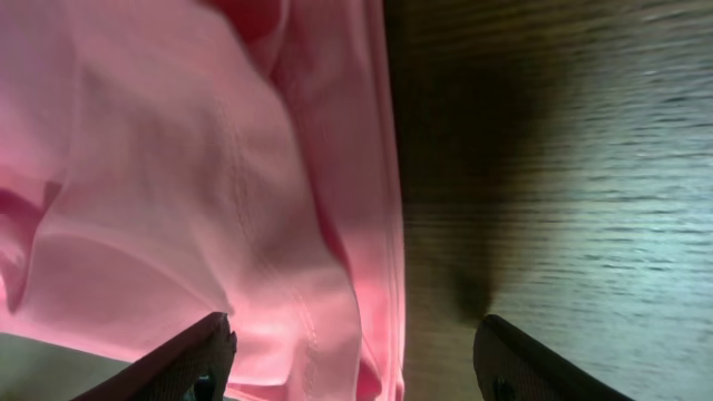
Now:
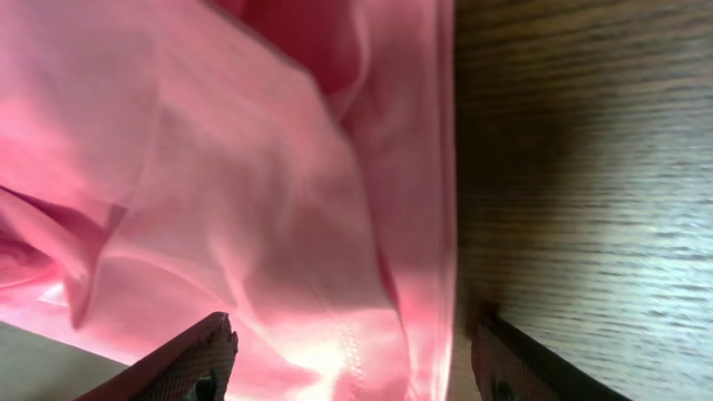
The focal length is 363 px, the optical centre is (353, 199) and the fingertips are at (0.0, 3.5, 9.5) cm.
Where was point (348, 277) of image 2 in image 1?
[290, 237]
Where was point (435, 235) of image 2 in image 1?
[381, 190]
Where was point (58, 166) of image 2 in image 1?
out of view
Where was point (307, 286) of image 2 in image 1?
[252, 251]
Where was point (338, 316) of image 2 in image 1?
[287, 280]
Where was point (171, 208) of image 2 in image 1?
[106, 180]
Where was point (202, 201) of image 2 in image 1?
[137, 169]
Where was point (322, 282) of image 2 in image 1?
[265, 244]
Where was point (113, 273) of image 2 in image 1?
[49, 252]
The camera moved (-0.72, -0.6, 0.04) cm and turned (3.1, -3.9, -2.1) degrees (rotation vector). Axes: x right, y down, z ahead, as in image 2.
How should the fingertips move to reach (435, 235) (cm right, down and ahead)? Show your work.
Match in image 1: (381, 190)
Lens distortion: small
Corrected for the turn = (381, 190) rotated by (-3.1, 3.9, 2.1) degrees = (406, 211)
Disparity in x = 406 − 435 = -29 px
Pixels from centre = 406 − 353 = 53 px
Depth = (focal length × move right − pixels from centre × move ahead) ÷ disparity = (363 × (-0.72) − 53 × 0.04) ÷ (-29) = (-261.36 − 2.12) ÷ (-29) = -263.48 ÷ (-29) = 9.1 cm
Right of the camera = (x − centre x) × depth ÷ focal length = (435 − 353) × 9.1 ÷ 363 = 2.1 cm
Down from the camera = (y − centre y) × depth ÷ focal length = (235 − 199) × 9.1 ÷ 363 = 0.9 cm
From the fingertips = (right, down, depth) − fingertips = (2.1, 0.9, 9.1) − (0.0, 3.5, 9.5) = (2.1, -2.6, -0.4) cm
Between the fingers? no
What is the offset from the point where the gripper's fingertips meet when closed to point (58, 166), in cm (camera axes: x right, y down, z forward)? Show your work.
Match in image 1: out of view, so can't triangulate
Depth by eye ≈ 11.2 cm
Right of the camera = (x − centre x) × depth ÷ focal length = (58 − 353) × 11.2 ÷ 363 = -9.1 cm
Down from the camera = (y − centre y) × depth ÷ focal length = (166 − 199) × 11.2 ÷ 363 = -1.0 cm
From the fingertips = (right, down, depth) − fingertips = (-9.1, -1.0, 11.2) − (0.0, 3.5, 9.5) = (-9.1, -4.5, 1.7) cm
Between the fingers? no
